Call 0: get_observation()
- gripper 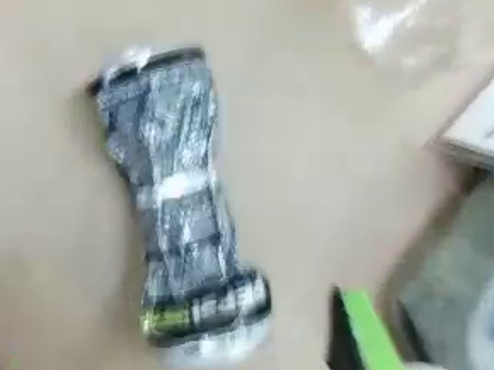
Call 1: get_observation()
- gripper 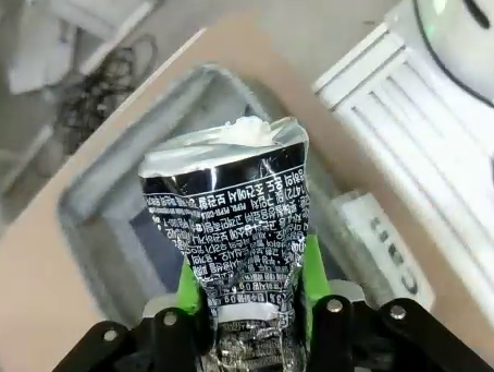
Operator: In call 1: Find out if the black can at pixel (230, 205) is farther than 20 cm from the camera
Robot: No
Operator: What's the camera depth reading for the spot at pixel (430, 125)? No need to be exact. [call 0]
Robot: 34 cm, roughly.
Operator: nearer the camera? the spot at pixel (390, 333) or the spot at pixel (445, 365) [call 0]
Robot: The spot at pixel (445, 365) is nearer.
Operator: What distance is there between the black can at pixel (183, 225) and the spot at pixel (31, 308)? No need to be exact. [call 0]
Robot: Straight line: 9 cm.
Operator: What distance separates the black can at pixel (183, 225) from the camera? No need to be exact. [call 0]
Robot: Its depth is about 25 cm.
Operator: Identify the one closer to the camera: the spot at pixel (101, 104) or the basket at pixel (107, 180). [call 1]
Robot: Going with the basket at pixel (107, 180).
